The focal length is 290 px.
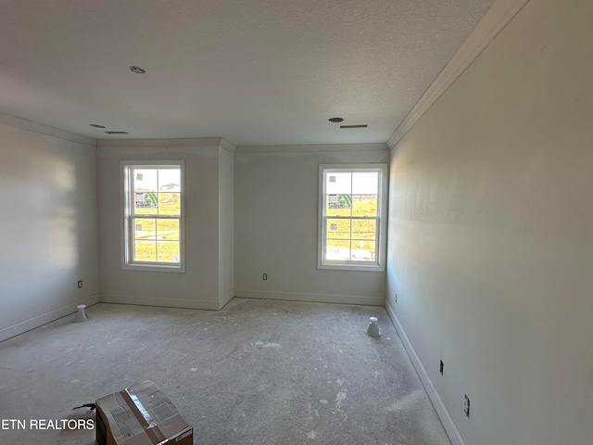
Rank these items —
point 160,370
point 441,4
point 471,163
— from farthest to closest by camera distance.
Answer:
point 160,370 > point 471,163 > point 441,4

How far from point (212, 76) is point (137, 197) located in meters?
3.04

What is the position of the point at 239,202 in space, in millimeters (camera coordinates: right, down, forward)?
(-929, -325, 4730)

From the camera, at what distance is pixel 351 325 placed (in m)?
3.69

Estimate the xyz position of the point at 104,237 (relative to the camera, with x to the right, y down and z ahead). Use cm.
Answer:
(-293, 23, 442)

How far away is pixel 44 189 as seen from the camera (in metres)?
3.60

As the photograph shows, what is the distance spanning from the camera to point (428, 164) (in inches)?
96.8

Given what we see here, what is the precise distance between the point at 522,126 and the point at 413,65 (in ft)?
3.16

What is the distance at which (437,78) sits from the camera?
2.08 m

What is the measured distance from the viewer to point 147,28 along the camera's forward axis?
1531mm

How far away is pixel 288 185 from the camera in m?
4.59

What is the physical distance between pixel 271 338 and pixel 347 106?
2.58m

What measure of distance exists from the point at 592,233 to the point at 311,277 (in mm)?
3903

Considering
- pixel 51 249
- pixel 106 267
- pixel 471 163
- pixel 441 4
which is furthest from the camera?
pixel 106 267

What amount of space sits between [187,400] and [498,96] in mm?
2801

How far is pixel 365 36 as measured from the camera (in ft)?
5.20

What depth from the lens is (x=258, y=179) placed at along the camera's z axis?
4645mm

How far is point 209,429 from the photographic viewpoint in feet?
6.38

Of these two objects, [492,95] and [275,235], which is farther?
[275,235]

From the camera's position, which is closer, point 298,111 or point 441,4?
point 441,4

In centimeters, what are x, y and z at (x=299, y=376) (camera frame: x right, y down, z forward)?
(3, 136, 256)

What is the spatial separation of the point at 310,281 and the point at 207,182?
2186 millimetres

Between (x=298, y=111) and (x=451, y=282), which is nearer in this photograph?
(x=451, y=282)
